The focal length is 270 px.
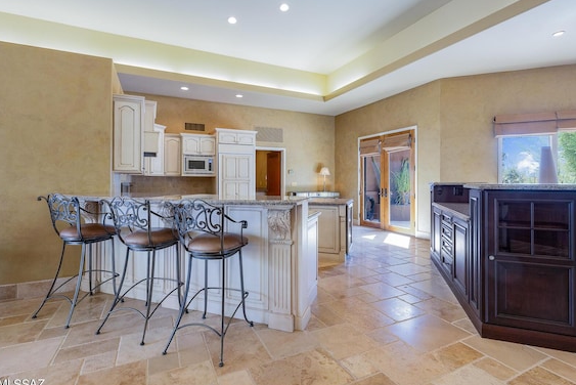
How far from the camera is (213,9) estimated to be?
4.18 m

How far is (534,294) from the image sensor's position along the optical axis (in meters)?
2.10

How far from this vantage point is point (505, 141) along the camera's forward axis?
202 inches

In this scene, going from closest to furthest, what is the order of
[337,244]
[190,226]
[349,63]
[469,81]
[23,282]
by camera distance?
1. [190,226]
2. [23,282]
3. [337,244]
4. [469,81]
5. [349,63]

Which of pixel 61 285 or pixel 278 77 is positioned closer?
pixel 61 285

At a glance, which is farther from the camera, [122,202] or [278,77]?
[278,77]

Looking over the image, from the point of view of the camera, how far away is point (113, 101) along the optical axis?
334cm

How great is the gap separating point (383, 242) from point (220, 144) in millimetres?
4206

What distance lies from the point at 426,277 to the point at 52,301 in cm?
429

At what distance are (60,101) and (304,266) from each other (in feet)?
10.8

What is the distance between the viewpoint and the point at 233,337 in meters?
2.17

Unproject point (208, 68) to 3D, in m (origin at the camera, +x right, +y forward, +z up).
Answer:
(-1.72, 5.72, 2.69)

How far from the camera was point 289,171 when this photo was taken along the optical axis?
7.91m

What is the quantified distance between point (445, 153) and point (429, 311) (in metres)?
3.83

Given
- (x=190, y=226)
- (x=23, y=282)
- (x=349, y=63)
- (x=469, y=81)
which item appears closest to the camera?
(x=190, y=226)

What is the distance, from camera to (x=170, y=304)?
8.82ft

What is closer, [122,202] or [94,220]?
[122,202]

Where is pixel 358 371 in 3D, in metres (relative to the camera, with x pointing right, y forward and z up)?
(0.46, 1.81, -1.16)

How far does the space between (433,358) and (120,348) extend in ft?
7.43

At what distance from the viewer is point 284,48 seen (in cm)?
554

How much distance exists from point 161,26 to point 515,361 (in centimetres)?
622

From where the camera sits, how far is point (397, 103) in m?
6.38

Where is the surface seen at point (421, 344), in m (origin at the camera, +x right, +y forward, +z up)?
(1.01, 2.11, -1.16)
